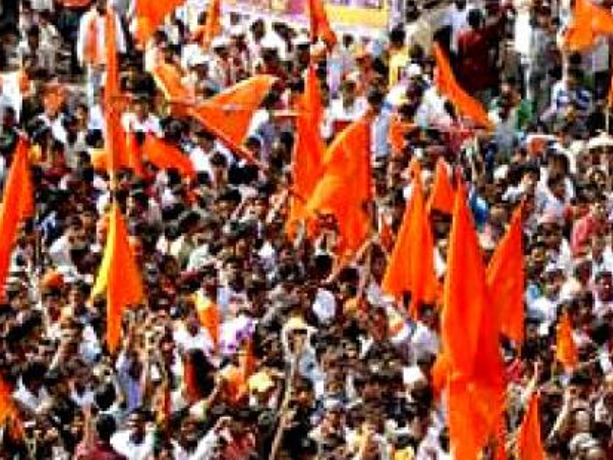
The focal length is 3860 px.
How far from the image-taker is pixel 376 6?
22118mm

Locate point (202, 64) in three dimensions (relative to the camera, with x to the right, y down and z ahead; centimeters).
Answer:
(-59, -94, 2183)

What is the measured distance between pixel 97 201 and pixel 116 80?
1.06 meters

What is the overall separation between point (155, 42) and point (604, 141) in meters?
3.30

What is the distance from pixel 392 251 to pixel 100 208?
1.94 meters

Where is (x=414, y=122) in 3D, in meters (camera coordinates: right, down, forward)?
(0.59, -0.59, 21.19)

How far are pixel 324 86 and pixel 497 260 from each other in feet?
18.1

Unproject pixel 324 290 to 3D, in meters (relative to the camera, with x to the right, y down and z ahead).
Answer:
(0.08, 0.28, 18.11)

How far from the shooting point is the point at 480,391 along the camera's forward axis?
15.7 metres

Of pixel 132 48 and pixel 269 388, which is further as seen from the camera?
pixel 132 48

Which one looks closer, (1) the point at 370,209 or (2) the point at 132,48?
(1) the point at 370,209

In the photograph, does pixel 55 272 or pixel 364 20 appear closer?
pixel 55 272

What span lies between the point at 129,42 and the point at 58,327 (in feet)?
19.3

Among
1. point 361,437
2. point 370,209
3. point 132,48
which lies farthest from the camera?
point 132,48

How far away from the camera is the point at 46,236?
19.3 metres

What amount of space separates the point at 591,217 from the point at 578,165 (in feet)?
3.89

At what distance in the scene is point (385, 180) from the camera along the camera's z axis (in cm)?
2005

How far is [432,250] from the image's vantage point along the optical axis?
17.5 m

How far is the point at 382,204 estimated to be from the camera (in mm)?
19488

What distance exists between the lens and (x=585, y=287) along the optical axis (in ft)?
59.8

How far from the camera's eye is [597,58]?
22.9 m

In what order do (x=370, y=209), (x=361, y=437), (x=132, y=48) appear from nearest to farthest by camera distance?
(x=361, y=437) < (x=370, y=209) < (x=132, y=48)

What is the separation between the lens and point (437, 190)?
19.1m
